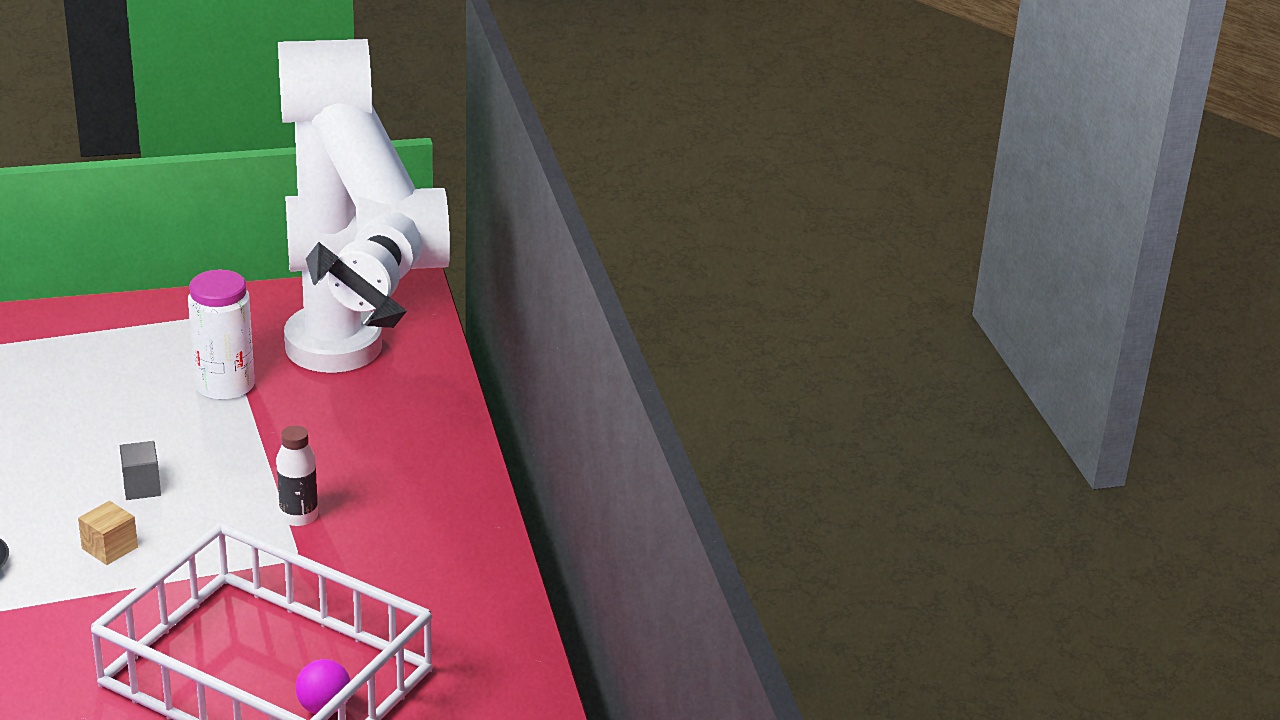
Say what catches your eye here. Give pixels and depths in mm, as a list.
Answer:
- block (140, 470): 2461 mm
- cube (108, 532): 2361 mm

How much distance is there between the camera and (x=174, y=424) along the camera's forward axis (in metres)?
2.61

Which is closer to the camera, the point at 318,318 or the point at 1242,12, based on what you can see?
the point at 318,318

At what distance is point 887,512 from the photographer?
3.91 meters

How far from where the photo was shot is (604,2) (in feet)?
18.92

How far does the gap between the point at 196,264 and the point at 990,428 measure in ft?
5.71

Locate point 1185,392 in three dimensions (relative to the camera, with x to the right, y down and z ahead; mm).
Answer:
(1095, 65, 4288)

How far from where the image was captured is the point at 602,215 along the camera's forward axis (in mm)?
4787

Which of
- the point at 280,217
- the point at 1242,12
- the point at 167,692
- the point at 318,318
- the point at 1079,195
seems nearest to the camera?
the point at 167,692

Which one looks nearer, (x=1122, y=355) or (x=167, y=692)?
(x=167, y=692)

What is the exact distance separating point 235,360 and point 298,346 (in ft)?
0.35

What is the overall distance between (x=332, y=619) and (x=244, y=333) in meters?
0.47

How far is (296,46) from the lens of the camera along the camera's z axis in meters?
2.46

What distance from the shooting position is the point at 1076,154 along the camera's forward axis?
3.92 meters

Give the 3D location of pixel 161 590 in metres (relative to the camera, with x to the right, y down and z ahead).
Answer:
(-0.505, 0.243, 2.256)

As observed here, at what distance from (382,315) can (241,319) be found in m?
0.32

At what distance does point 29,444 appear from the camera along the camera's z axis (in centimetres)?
256.3

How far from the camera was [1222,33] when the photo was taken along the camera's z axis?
5.26 metres
